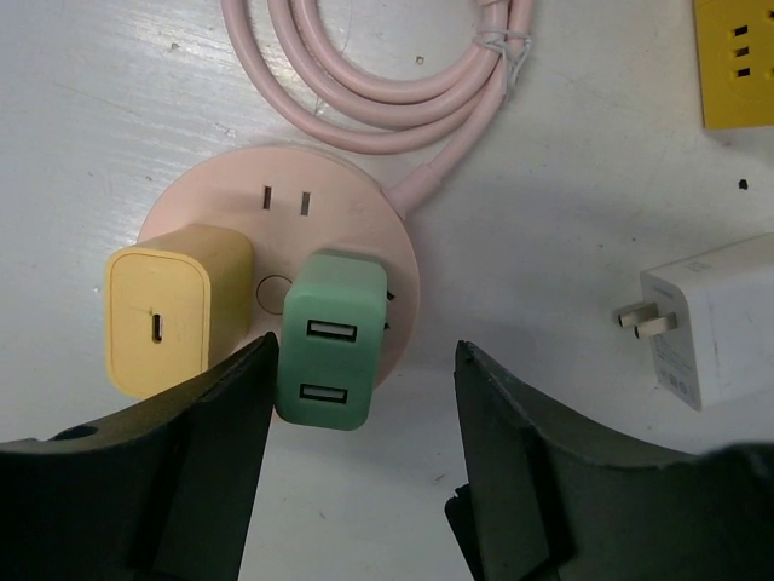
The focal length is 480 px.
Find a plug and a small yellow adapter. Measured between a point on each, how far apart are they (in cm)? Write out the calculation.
Plug: at (334, 320), depth ≈ 12.1 cm
Small yellow adapter: at (178, 287), depth ≈ 12.0 cm
Difference in the image plane ≈ 4.1 cm
Depth difference = 12.1 − 12.0 = 0.1 cm
Straight-line distance = √(difference in the image plane² + depth difference²) = √(4.1² + 0.1²) = 4.1 cm
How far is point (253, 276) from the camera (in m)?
0.161
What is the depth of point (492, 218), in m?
0.187
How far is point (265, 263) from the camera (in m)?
0.161
